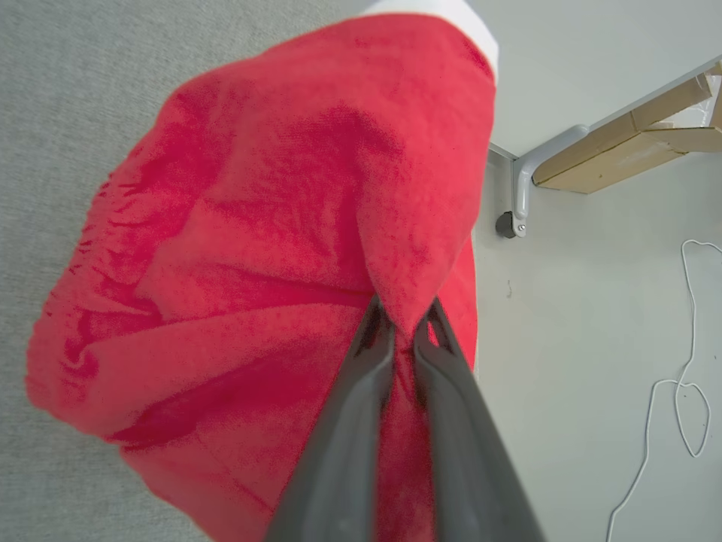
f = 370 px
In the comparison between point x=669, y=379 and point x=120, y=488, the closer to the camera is point x=120, y=488.
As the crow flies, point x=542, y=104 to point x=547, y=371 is 59.2 centimetres.
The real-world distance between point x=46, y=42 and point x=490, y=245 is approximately 80.6 centimetres.
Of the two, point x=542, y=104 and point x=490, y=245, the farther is point x=490, y=245.
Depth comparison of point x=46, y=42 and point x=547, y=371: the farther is point x=547, y=371.
